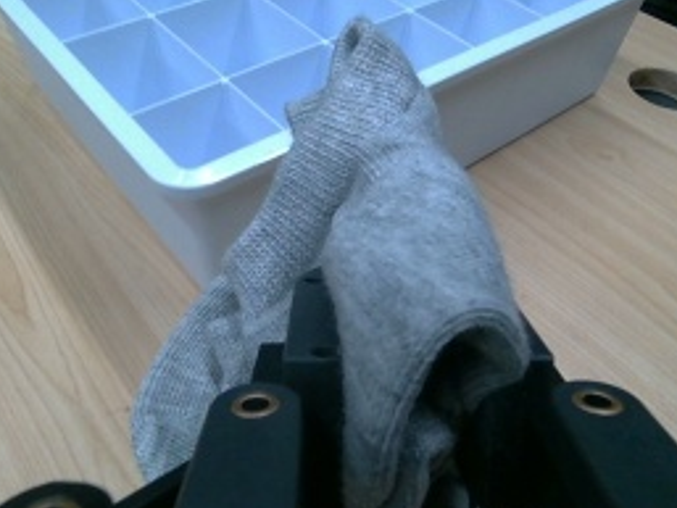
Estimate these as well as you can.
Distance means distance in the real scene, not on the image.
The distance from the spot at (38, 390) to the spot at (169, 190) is 104 millimeters.
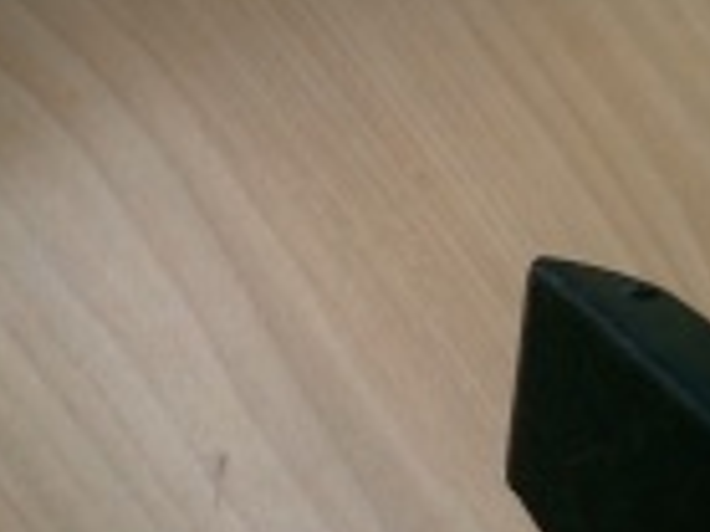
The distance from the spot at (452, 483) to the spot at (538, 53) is 107 millimeters.
